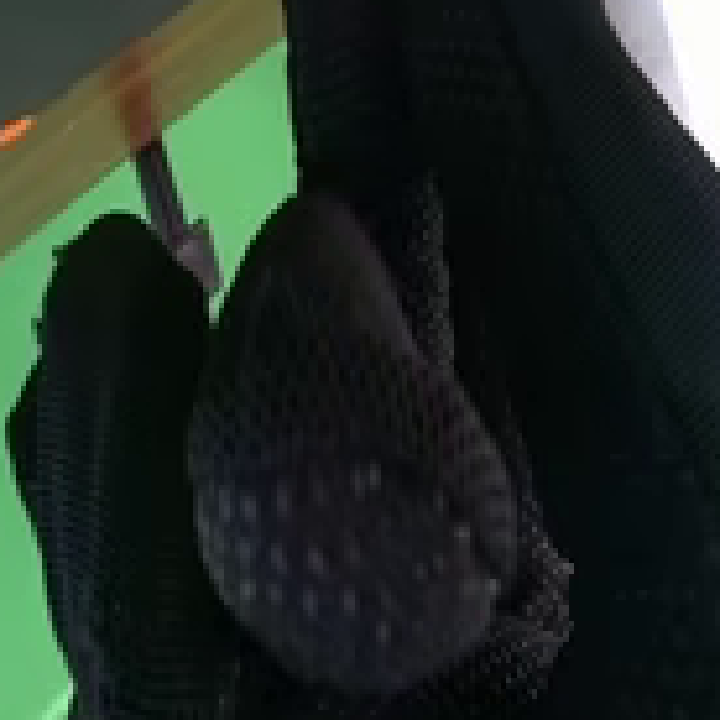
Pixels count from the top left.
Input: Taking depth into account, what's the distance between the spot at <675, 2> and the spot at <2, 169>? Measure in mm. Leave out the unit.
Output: 2871
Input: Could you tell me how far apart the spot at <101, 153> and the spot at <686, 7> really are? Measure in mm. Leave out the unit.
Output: 2827
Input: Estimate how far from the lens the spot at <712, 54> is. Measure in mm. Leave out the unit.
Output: 2613
